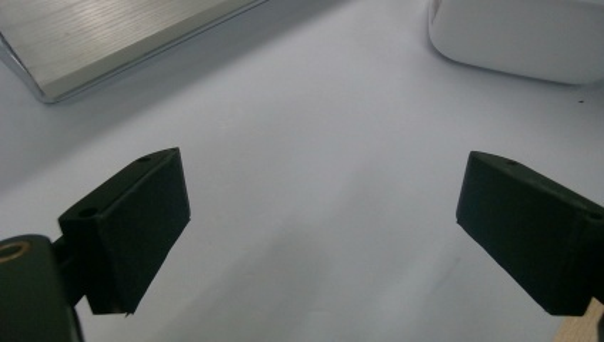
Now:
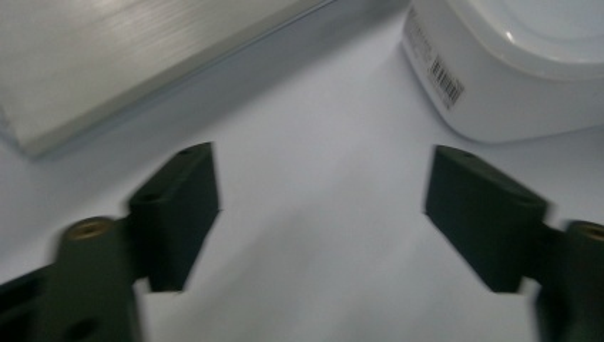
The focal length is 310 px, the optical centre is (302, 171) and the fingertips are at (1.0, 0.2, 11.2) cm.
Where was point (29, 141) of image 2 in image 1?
[46, 84]
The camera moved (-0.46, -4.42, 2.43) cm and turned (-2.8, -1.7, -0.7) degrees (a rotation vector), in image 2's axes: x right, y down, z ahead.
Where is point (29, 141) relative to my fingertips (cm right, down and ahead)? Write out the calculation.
Same point in image 1: (46, 84)
Lens distortion: small
With the camera's turn undone = (46, 84) rotated by (2.8, 1.7, 0.7) degrees = (59, 67)
Shift in y = 67 - 141 = -74 px
Pixels from centre = 67 - 171 = -104 px
Depth = (focal length · move down - pixels from centre · move ahead) / shift = (310 · (-4.42) - (-104) · 2.43) / (-74) = (-1370.2 - (-252.72)) / (-74) = -1117.48 / (-74) = 15.1 cm
Right of the camera = (x - centre x) · depth / focal length = (29 - 302) · 15.1 / 310 = -13.3 cm
Down from the camera = (y - centre y) · depth / focal length = (141 - 171) · 15.1 / 310 = -1.5 cm
Offset = (right, down, depth) - fingertips = (-13.3, -1.5, 15.1) - (1.0, 0.2, 11.2) = (-14.3, -1.7, 3.9) cm
Would closing now pinch that exact spot? no
